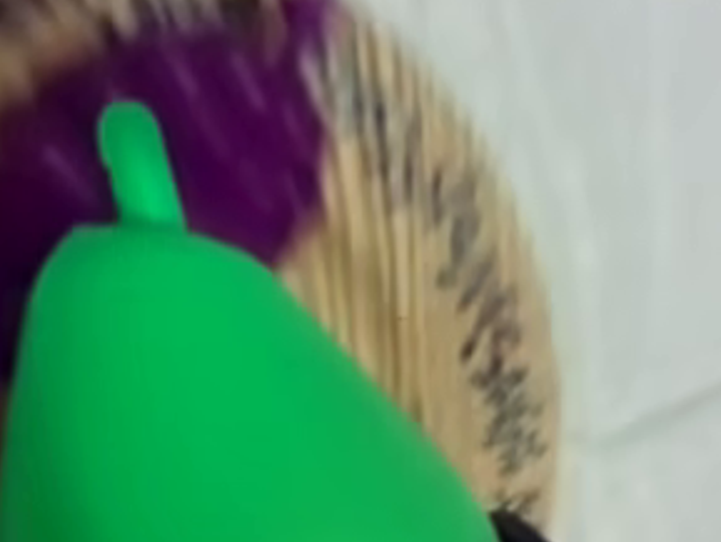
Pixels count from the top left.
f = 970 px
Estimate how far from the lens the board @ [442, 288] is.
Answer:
around 30.8 cm
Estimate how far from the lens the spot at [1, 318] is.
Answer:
around 24.9 cm
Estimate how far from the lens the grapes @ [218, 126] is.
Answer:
around 27.4 cm
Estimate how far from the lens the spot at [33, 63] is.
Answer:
around 24.7 cm
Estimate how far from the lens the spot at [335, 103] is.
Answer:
around 29.0 cm
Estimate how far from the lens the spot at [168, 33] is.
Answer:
around 26.9 cm
